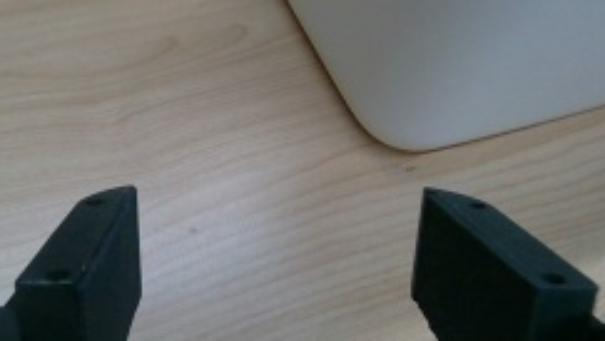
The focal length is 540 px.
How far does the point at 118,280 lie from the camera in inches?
3.28

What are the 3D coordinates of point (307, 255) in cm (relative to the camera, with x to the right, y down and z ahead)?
(0.1, 3.9, 24.8)

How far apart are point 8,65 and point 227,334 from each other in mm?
178

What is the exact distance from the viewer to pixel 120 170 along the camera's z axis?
248mm

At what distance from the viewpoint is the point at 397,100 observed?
0.258 m

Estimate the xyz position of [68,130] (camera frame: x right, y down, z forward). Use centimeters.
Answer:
(-11.4, -2.0, 25.2)

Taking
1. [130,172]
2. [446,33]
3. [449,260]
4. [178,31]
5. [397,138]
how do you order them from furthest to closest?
[178,31] > [397,138] > [130,172] > [446,33] > [449,260]

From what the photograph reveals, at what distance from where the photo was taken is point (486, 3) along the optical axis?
0.215 meters

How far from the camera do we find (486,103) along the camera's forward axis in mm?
271

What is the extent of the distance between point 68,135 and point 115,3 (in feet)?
0.310

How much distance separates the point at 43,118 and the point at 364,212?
16.4 centimetres

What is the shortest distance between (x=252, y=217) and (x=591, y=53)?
0.573 feet

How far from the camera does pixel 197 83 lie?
0.938 ft

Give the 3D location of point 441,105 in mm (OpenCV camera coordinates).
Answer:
(62, -29, 259)

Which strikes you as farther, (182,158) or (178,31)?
(178,31)

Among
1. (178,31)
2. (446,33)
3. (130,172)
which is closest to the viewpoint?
(446,33)

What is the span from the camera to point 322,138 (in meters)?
0.286

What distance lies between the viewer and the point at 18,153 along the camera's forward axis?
0.239m

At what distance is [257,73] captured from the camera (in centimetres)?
29.9

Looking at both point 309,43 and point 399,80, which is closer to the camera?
point 399,80

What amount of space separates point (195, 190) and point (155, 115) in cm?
4.8

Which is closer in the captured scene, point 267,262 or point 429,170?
point 267,262

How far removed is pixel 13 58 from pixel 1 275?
121 mm
